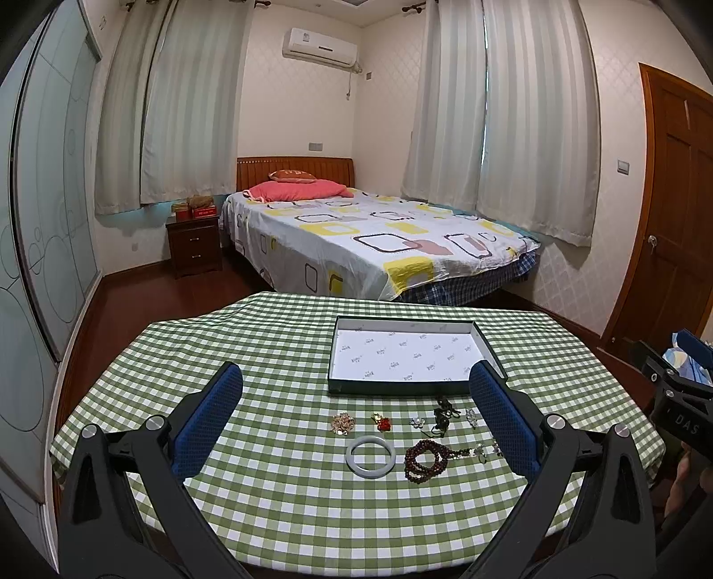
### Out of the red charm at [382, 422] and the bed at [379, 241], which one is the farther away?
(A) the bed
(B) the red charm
A

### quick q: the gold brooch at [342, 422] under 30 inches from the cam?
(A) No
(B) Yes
B

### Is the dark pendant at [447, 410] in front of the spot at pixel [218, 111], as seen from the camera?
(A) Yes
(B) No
A

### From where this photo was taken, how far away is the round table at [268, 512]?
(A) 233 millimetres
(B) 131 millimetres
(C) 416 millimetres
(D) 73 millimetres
A

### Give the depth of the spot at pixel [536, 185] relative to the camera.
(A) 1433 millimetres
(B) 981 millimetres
A

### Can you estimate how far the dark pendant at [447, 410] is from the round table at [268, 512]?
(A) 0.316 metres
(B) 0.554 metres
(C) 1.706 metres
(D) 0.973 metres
A

